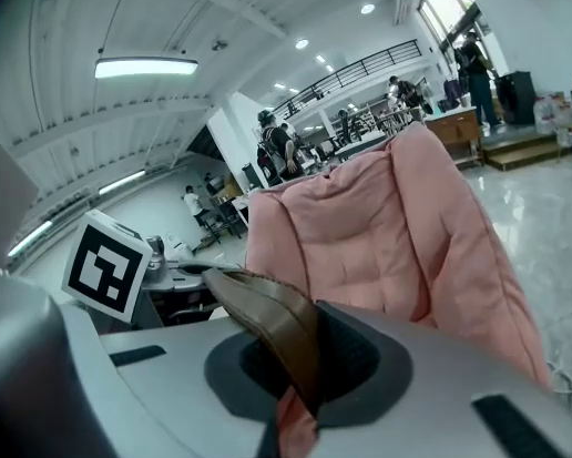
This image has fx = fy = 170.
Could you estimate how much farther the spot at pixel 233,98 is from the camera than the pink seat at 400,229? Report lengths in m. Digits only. 2.26
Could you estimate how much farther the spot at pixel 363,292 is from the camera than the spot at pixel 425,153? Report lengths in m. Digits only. 0.15
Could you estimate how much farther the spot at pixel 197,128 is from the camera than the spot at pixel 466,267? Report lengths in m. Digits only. 3.00
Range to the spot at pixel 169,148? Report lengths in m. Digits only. 3.61
